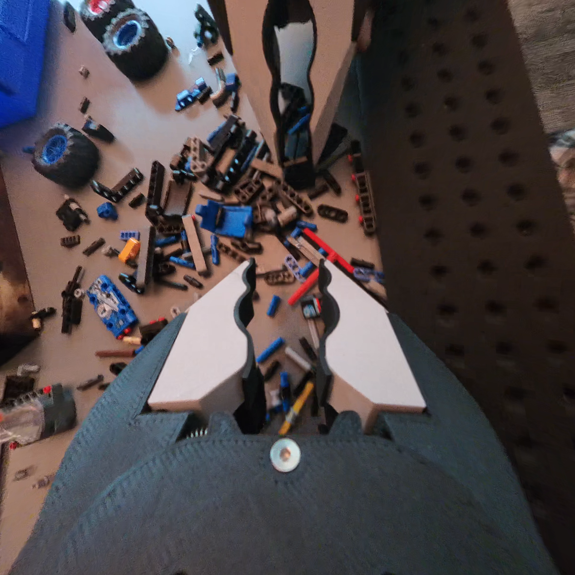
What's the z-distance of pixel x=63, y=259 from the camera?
roughly 9.3 in
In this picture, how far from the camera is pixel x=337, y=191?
roughly 7.0 in
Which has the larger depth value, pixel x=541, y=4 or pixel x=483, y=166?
pixel x=541, y=4
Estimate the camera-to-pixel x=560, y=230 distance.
roughly 5.1 in
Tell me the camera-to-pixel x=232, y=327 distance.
roughly 3.4 in
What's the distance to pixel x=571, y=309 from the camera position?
roughly 4.8 in
